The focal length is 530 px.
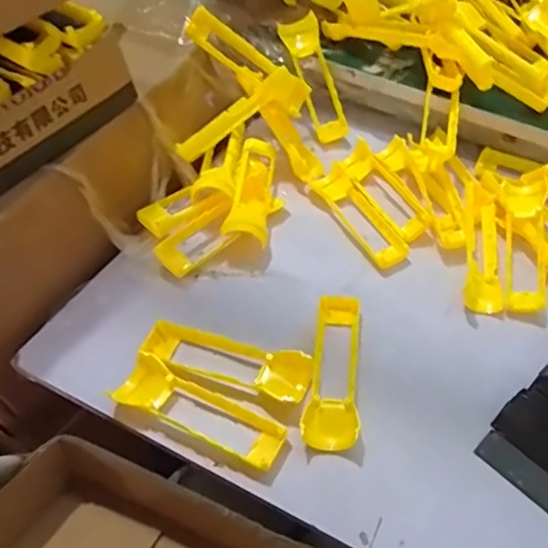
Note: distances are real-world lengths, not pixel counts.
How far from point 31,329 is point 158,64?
0.334 m

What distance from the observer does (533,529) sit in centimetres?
42.0

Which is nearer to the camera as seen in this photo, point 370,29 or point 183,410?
point 183,410

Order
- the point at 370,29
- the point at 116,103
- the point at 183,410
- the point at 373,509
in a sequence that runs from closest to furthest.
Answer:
the point at 373,509 → the point at 183,410 → the point at 116,103 → the point at 370,29

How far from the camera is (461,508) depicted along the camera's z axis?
0.434m

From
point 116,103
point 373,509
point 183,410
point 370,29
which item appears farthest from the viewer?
point 370,29

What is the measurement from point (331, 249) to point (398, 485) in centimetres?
28.1

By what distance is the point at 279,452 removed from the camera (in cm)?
47.0

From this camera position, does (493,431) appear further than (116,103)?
No

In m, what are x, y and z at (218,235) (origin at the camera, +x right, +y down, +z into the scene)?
(-0.061, -0.044, 0.647)

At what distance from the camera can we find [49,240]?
56.4 centimetres

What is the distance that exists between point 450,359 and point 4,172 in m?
0.453

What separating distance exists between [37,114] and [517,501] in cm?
55.2

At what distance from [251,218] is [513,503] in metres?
0.396

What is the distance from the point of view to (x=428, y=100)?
669 millimetres

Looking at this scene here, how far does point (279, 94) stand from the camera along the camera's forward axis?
673 millimetres

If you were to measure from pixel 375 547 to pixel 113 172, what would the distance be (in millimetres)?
464

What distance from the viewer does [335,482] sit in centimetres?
45.3

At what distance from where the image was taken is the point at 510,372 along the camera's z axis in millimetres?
505

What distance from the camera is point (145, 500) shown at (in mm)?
478

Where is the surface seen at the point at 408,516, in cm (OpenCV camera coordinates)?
(11.5, 20.8, 43.2)

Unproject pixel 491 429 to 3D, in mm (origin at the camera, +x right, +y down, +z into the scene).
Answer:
(205, 146, 470)

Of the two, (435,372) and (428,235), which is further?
(428,235)
